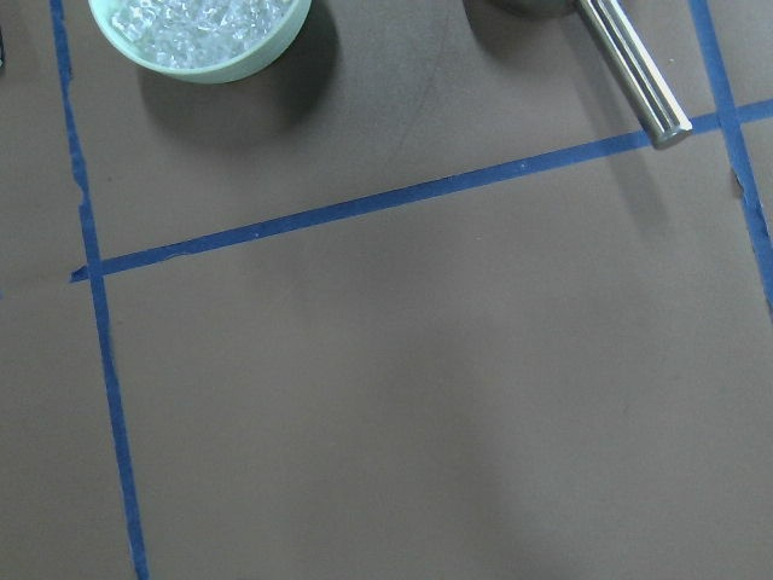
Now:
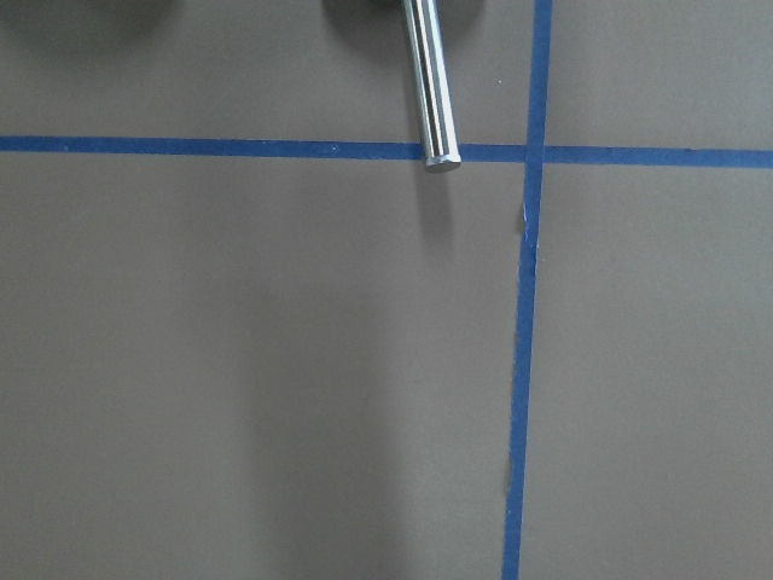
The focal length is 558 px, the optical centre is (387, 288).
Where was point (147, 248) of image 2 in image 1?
[357, 311]
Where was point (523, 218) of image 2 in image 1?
[737, 182]
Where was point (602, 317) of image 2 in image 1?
out of view
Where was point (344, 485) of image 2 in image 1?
[627, 509]
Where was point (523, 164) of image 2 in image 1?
[720, 131]
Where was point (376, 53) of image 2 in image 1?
[540, 67]
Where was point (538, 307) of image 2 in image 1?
out of view
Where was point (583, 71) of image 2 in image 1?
[752, 29]
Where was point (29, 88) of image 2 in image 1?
[209, 189]
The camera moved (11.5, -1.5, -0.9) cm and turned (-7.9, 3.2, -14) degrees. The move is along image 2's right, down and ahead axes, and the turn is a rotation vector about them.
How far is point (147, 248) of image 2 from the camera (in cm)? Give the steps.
Match in image 1: (357, 311)
Lens distortion: small
Corrected for the turn = (357, 311) rotated by (7.9, -3.2, 14) degrees = (330, 223)
Disparity in x = 330 - 147 = 183 px
Pixels from centre = 330 - 387 = -57 px
Depth = (focal length * move right - pixels from centre * move ahead) / disparity = (558 * 11.5 - (-57) * (-0.9)) / 183 = (6417 - 51.3) / 183 = 6365.7 / 183 = 34.8 cm
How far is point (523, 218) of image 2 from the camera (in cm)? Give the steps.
Match in image 1: (737, 182)
Lens distortion: small
Corrected for the turn = (737, 182) rotated by (7.9, -3.2, 14) degrees = (727, 190)
Disparity in x = 727 - 523 = 204 px
Pixels from centre = 727 - 387 = 340 px
Depth = (focal length * move right - pixels from centre * move ahead) / disparity = (558 * 11.5 - 340 * (-0.9)) / 204 = (6417 - (-306)) / 204 = 6723 / 204 = 33.0 cm
